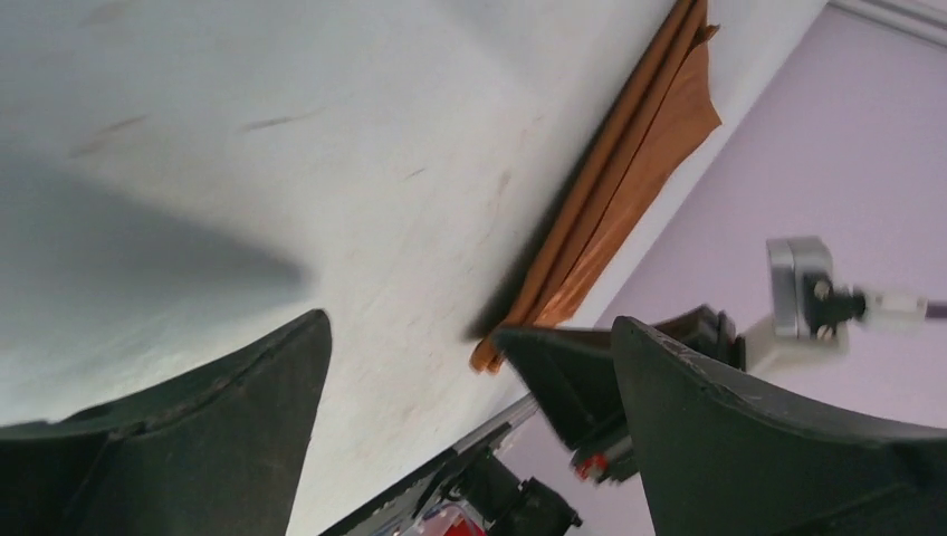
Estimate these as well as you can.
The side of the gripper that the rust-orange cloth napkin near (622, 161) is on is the right.
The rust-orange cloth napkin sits 28.0 centimetres from the camera.
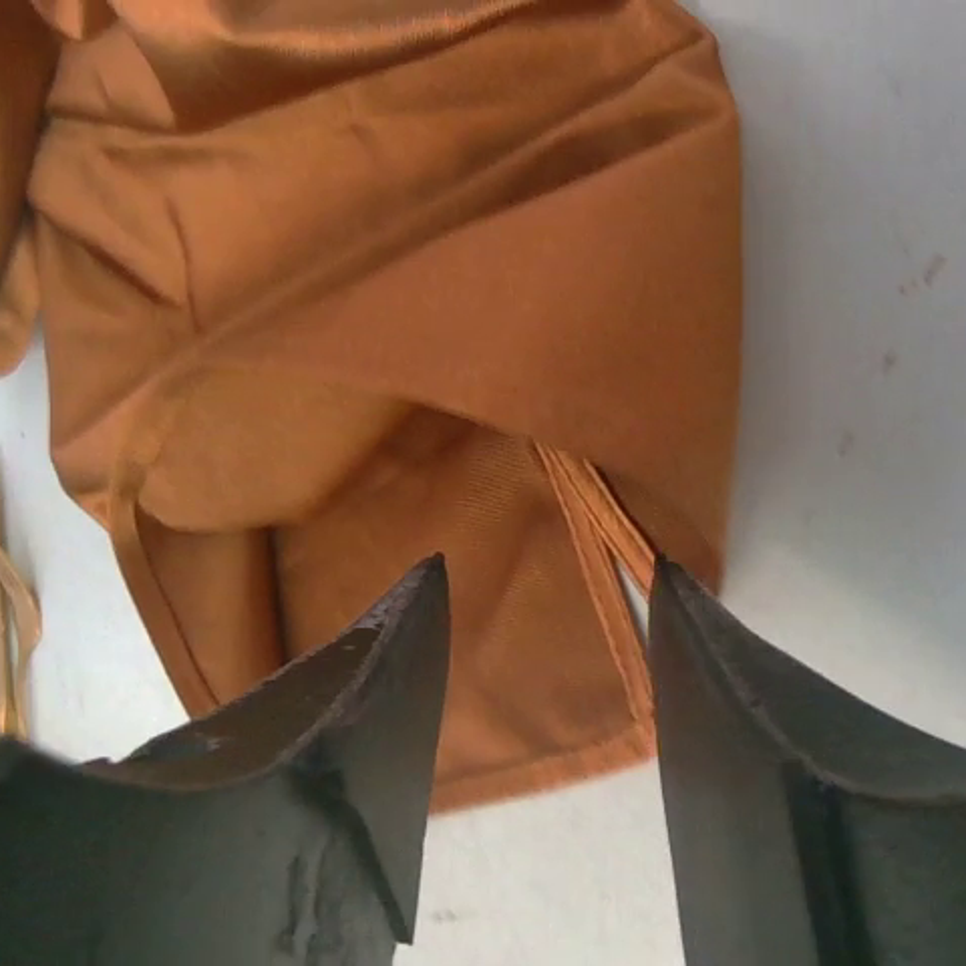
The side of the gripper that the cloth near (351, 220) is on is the left.
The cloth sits 21.6 centimetres from the camera.
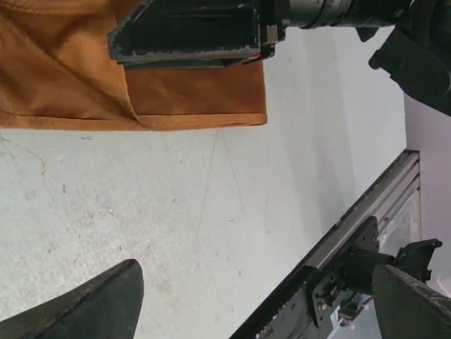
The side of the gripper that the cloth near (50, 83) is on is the left.
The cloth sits 25.1 centimetres from the camera.
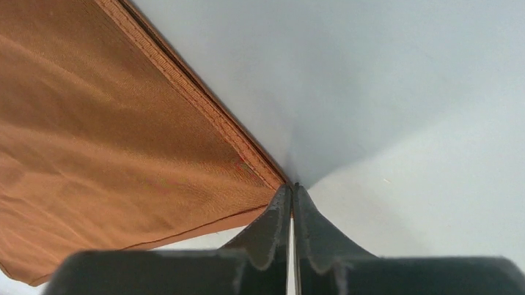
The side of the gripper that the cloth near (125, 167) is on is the left.
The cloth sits 18.9 centimetres from the camera.
